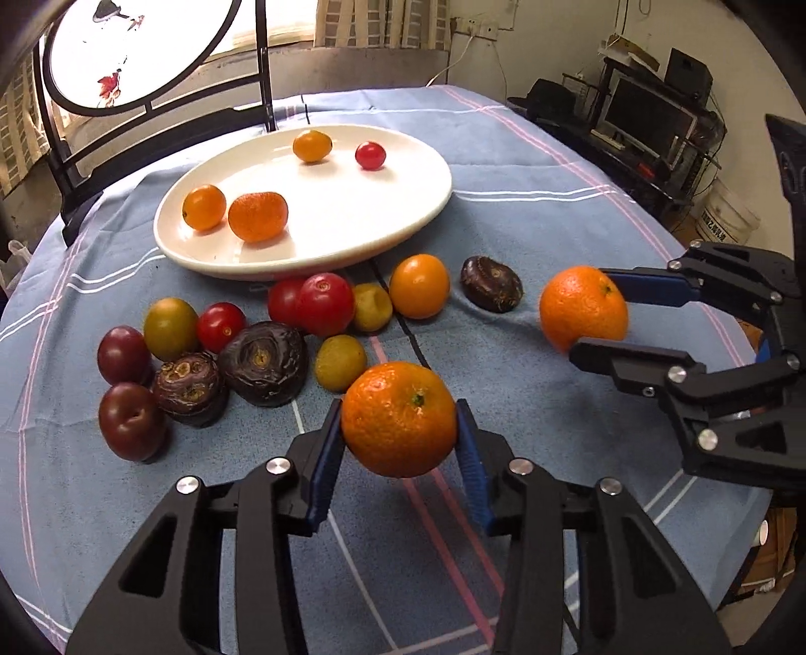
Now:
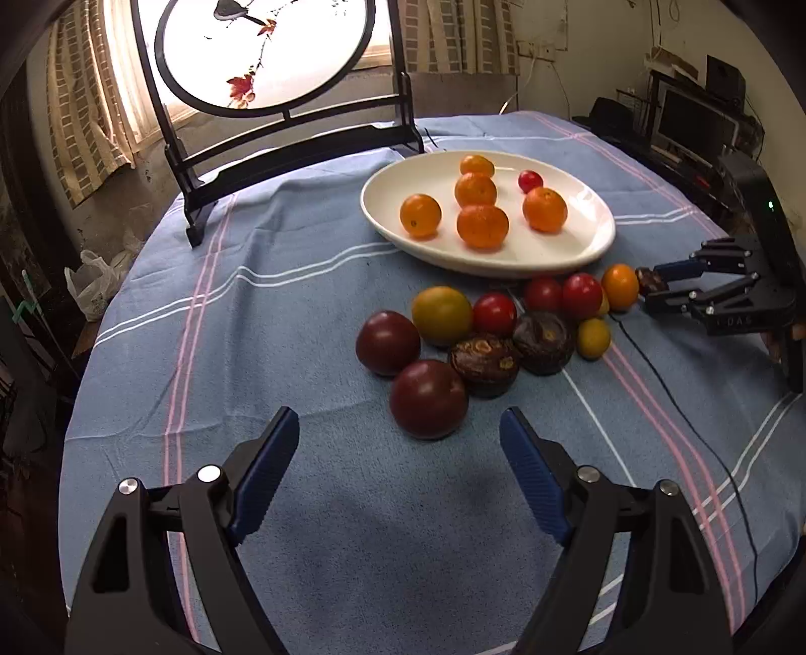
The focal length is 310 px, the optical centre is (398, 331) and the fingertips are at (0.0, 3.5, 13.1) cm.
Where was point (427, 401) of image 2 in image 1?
[111, 427]
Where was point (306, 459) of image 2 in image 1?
[76, 462]
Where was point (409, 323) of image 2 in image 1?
[140, 339]
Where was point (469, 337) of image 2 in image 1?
[179, 357]
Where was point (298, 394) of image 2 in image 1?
[79, 402]
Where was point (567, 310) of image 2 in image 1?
[302, 323]
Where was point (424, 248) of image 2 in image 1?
[181, 252]
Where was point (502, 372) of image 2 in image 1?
[187, 403]
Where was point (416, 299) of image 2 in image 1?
[148, 313]
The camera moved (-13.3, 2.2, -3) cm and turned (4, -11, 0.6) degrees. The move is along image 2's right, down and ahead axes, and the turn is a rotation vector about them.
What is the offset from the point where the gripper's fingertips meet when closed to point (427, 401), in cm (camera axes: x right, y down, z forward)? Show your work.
In image 1: (111, 427)
Lens distortion: too large to triangulate
Depth by eye: about 14.8 cm
Right of the camera = (x - centre x) * depth / focal length = (427 - 398) * 14.8 / 310 = 1.4 cm
Down from the camera = (y - centre y) * depth / focal length = (401 - 331) * 14.8 / 310 = 3.3 cm
From the fingertips = (right, down, depth) - fingertips = (1.4, 3.3, 14.8) - (0.0, 3.5, 13.1) = (1.4, -0.2, 1.7) cm
Between the fingers? no
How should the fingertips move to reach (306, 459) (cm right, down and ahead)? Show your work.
In image 1: (76, 462)
Lens distortion: too large to triangulate
Depth by eye: about 16.2 cm
Right of the camera: about -5.3 cm
Down from the camera: about 7.4 cm
From the fingertips = (right, down, depth) - fingertips = (-5.3, 7.4, 16.2) - (0.0, 3.5, 13.1) = (-5.3, 3.9, 3.1) cm
Between the fingers? no
